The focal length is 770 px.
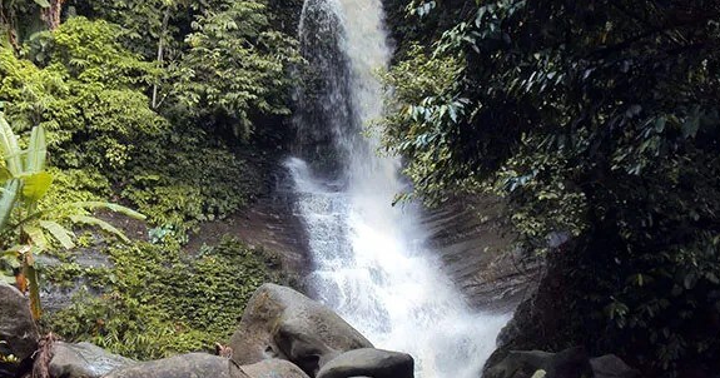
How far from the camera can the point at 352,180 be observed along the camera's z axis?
63.6 ft

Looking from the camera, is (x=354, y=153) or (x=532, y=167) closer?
(x=532, y=167)

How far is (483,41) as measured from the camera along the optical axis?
5911mm

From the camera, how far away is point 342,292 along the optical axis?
15.0 meters

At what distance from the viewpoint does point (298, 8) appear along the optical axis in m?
21.1

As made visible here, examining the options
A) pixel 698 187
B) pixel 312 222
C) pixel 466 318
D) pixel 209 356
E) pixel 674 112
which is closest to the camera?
pixel 674 112

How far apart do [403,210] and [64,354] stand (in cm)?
1029

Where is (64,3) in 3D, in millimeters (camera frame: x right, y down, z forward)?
(-6480, -4090, 17403)

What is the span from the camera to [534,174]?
8033mm

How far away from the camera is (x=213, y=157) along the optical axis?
17.3 meters

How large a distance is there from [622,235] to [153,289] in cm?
810

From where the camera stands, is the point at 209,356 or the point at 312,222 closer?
the point at 209,356

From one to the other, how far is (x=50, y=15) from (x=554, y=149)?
1377 cm

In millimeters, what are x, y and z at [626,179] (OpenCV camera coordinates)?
(2392, -84, 6789)

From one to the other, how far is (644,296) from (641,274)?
37 cm

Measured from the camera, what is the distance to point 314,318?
424 inches

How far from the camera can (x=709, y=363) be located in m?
9.35

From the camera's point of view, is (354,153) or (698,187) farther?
(354,153)

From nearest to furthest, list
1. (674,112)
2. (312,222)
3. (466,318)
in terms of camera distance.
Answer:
(674,112) → (466,318) → (312,222)

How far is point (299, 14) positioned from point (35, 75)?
8.00m

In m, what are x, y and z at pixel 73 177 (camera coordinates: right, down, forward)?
(-5.36, -0.22, 14.84)

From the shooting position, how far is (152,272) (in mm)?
13892

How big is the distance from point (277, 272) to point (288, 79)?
5543 millimetres
